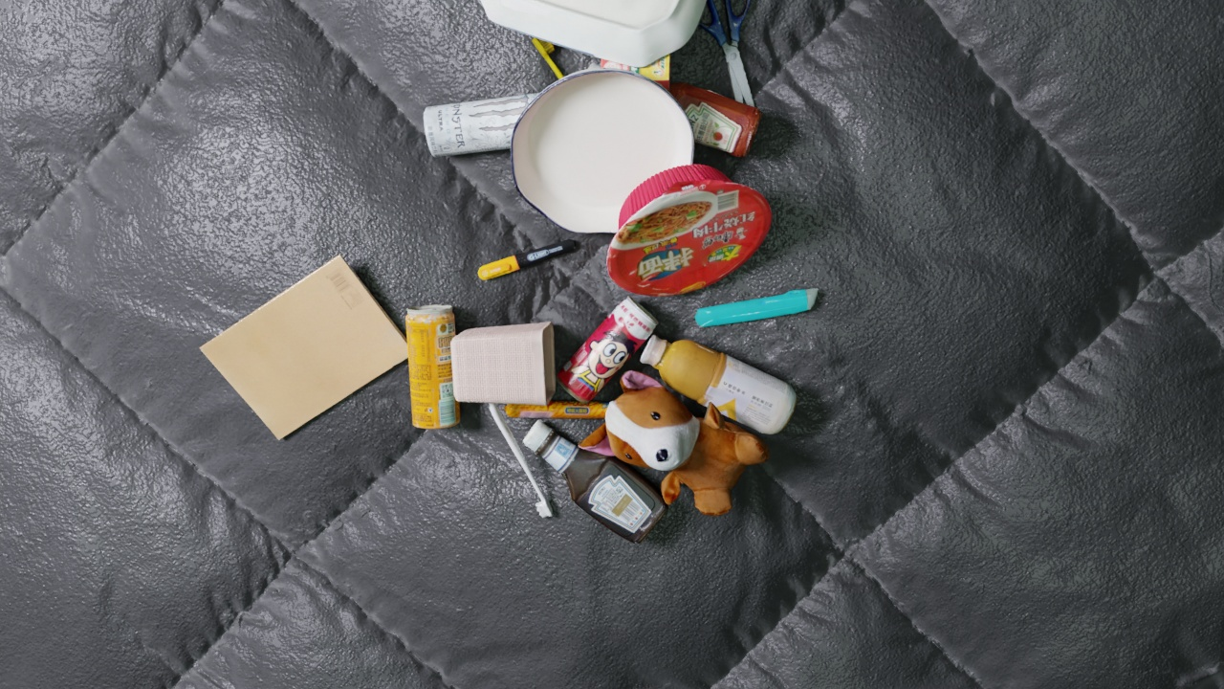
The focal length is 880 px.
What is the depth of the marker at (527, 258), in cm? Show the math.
Opposite edges: (477, 275), (577, 242)
Real size across the view ~ 12.7 cm
Size in the image = sqrt((577 - 477)**2 + (275 - 242)**2) = 105 px
Depth = focal length * real size / size in the image = 880 * 12.7 / 105 = 106.4 cm
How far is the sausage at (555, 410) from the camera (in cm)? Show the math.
Opposite edges: (504, 410), (605, 410)
Real size across the view ~ 12.6 cm
Size in the image = 605 - 504 = 101 px
Depth = focal length * real size / size in the image = 880 * 12.6 / 101 = 109.8 cm
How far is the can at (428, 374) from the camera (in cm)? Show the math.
Opposite edges: (429, 304), (437, 428)
Real size across the view ~ 15.0 cm
Size in the image = sqrt((437 - 429)**2 + (428 - 304)**2) = 124 px
Depth = focal length * real size / size in the image = 880 * 15.0 / 124 = 106.5 cm
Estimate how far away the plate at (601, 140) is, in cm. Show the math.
Opposite edges: (510, 151), (694, 151)
Real size across the view ~ 20.5 cm
Size in the image = 694 - 510 = 184 px
Depth = focal length * real size / size in the image = 880 * 20.5 / 184 = 98.0 cm
